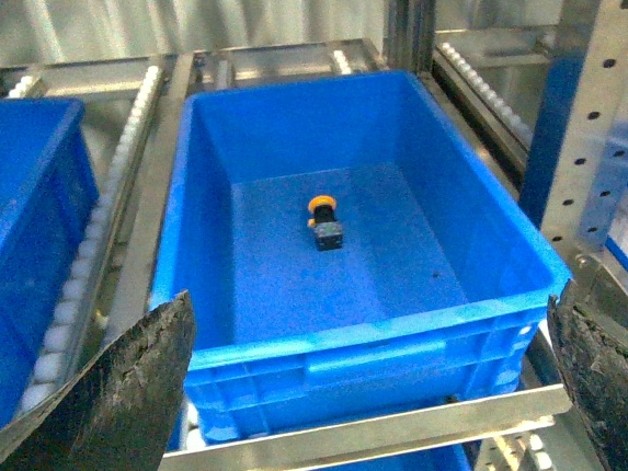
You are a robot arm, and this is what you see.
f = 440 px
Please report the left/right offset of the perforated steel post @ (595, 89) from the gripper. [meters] right: 0.214 m
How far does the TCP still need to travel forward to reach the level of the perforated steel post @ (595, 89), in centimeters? 29.4 cm
